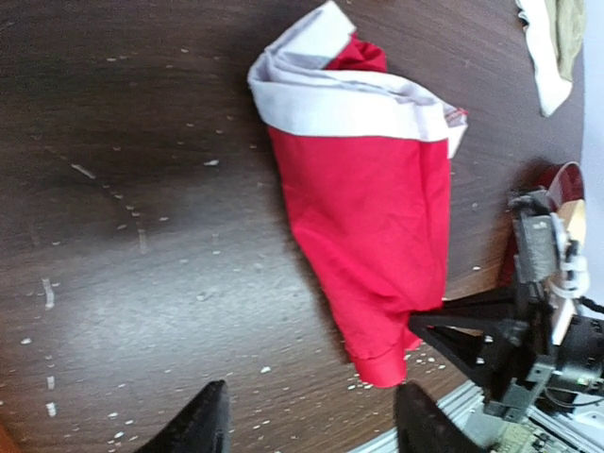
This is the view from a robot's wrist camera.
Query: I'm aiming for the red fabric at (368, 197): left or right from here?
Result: Right
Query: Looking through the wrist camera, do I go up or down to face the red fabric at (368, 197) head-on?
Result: Up
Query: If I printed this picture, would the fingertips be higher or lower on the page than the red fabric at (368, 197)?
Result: Lower
